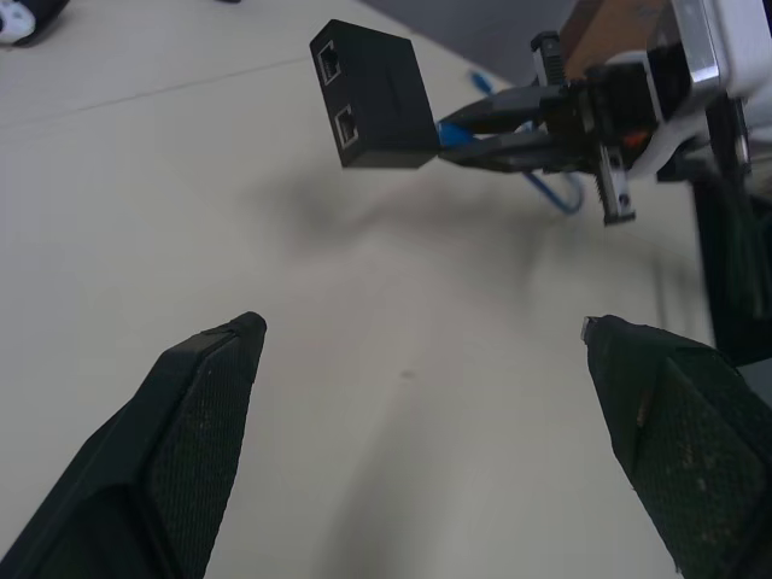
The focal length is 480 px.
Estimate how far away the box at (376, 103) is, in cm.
19.6
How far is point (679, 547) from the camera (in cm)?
6.9
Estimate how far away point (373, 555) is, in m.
0.17
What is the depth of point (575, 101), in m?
0.23
